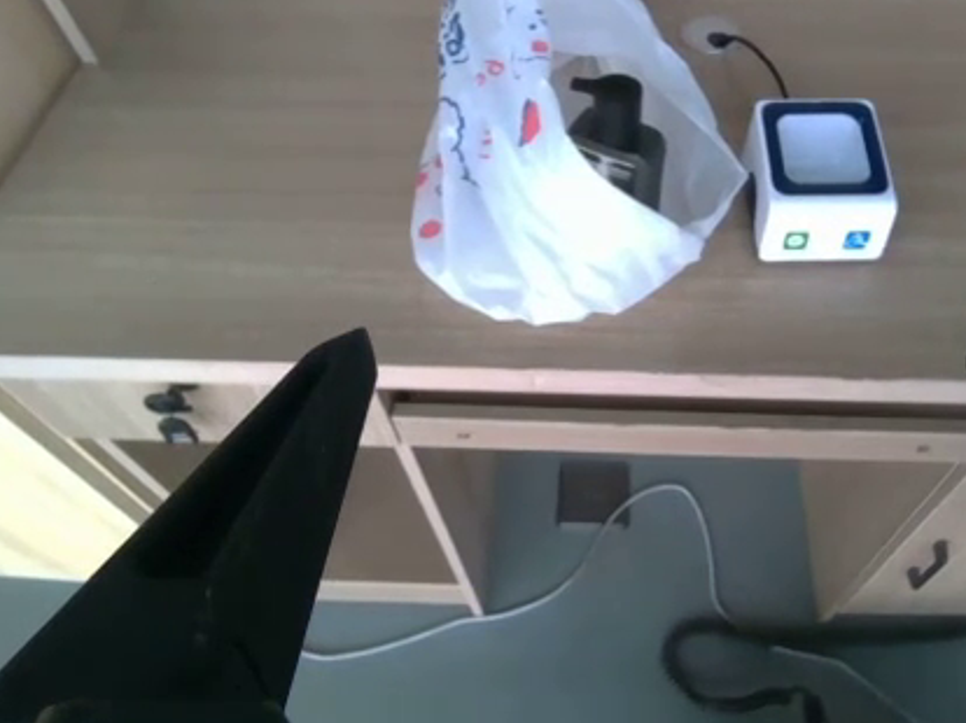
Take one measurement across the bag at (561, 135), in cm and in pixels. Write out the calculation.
Real span: about 21.3 cm
Endpoints: (436, 118), (736, 160)
Span in the image = sqrt((736 - 436)^2 + (160 - 118)^2) = 303 px
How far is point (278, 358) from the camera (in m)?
0.516
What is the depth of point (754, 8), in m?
0.752
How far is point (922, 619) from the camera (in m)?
1.128
